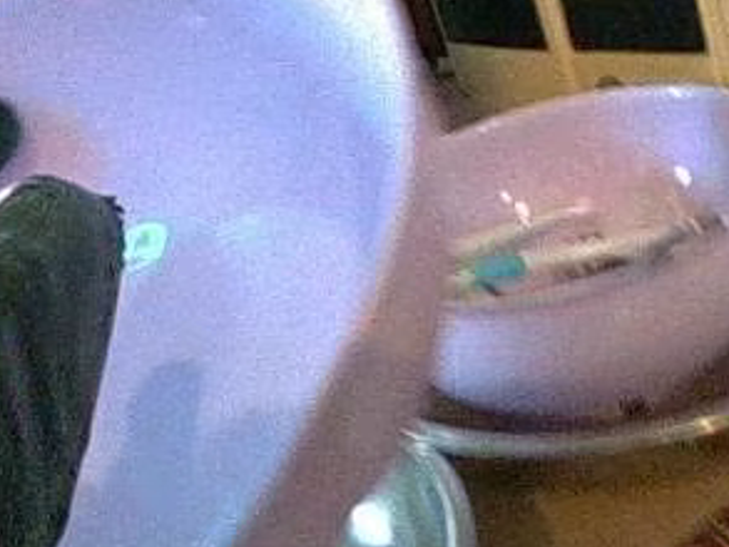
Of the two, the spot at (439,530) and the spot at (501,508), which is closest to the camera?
The spot at (439,530).
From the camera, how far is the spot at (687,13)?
35.0 centimetres.
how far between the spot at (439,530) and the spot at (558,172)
15.8 centimetres.
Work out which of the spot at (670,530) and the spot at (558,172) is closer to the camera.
The spot at (670,530).
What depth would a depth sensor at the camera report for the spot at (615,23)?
38.1 centimetres.
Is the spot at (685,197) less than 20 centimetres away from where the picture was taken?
No.
